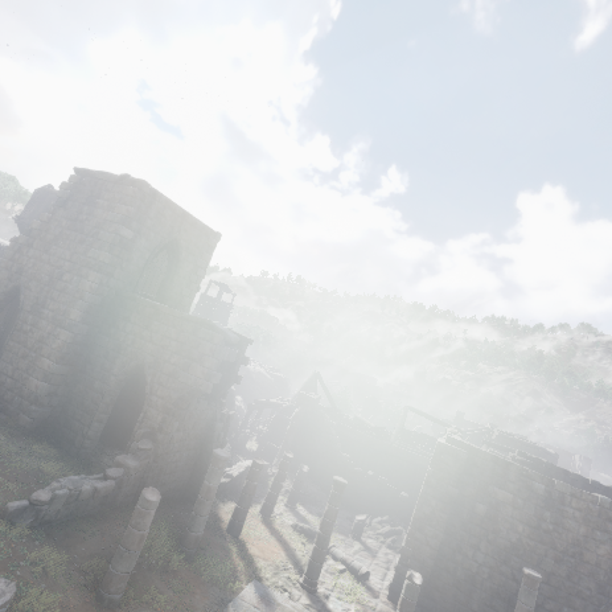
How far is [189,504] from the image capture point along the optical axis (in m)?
18.5

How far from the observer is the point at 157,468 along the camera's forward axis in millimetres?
16220

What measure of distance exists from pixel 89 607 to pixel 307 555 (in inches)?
389

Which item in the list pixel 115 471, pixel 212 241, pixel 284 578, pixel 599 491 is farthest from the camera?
pixel 599 491

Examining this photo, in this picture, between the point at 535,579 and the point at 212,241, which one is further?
the point at 212,241

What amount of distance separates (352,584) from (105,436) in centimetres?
1232

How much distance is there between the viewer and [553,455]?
155 ft

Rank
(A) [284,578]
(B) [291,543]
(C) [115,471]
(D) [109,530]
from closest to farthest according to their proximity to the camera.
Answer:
(D) [109,530] → (C) [115,471] → (A) [284,578] → (B) [291,543]

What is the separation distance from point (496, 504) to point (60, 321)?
18.9 meters

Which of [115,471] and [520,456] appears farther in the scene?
[520,456]

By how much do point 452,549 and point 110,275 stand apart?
1776cm

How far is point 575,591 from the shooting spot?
16084 mm

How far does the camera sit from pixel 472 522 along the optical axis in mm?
17538

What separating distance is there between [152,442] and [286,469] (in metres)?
7.82

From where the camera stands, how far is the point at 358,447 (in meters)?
34.9

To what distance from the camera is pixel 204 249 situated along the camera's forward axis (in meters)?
22.1

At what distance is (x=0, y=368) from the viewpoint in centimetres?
1780

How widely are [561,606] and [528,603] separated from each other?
356 cm

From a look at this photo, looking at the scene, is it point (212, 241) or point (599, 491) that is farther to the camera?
point (599, 491)

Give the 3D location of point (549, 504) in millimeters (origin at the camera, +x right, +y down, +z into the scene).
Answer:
(9652, 7764, 16880)

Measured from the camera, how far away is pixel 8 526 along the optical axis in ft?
37.2

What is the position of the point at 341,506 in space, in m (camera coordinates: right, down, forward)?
(2.35, 12.57, 27.70)

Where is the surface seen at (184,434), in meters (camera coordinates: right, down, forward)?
(-4.67, 4.90, 17.12)
